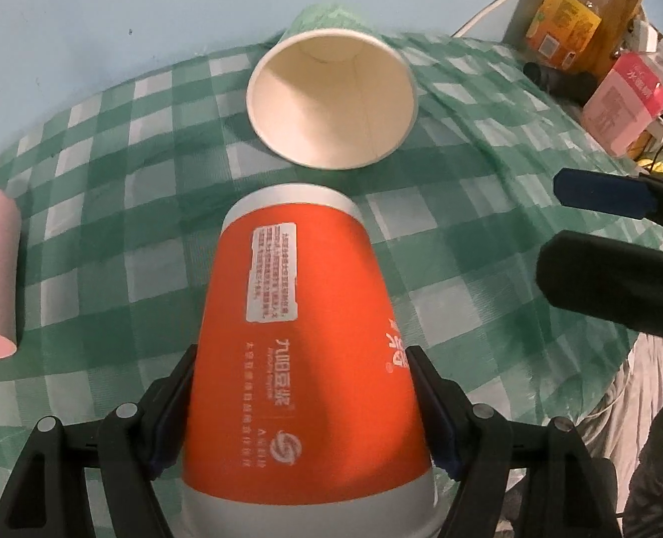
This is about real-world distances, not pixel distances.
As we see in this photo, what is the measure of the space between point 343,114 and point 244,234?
11.5cm

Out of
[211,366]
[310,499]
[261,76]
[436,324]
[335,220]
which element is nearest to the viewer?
[310,499]

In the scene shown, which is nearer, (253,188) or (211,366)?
(211,366)

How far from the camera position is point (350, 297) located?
0.269 feet

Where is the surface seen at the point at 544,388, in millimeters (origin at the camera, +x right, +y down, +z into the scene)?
(131, 71, 142)

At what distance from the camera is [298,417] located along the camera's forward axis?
2.36 inches

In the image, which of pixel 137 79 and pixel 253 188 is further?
pixel 137 79

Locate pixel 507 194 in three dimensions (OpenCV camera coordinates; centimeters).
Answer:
(12.6, -5.2, 18.7)

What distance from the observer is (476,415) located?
70mm

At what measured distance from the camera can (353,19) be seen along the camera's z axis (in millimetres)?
128

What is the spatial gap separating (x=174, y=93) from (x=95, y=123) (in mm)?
73

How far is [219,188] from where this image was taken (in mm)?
162

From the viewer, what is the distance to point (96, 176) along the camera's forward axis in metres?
0.156

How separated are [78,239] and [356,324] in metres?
0.174

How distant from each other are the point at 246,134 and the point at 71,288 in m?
0.145

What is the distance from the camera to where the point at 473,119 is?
214 mm

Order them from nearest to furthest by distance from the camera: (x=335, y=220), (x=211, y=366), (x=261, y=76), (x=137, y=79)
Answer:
(x=211, y=366) < (x=335, y=220) < (x=261, y=76) < (x=137, y=79)

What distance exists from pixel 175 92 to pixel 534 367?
31.6 centimetres

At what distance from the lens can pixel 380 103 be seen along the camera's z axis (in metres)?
0.149

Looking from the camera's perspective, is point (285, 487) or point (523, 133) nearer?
point (285, 487)

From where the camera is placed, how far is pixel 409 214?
0.170 m

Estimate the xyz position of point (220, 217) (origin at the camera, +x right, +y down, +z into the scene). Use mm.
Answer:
(-60, -28, 155)

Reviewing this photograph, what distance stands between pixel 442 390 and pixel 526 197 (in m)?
0.179
